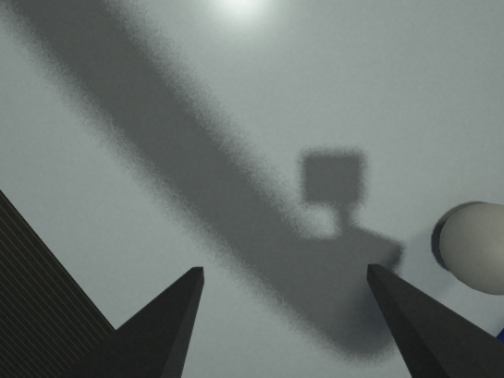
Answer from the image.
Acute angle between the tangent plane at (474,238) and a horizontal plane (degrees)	62 deg
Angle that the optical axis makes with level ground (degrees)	69 deg
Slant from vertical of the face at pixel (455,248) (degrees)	15 deg
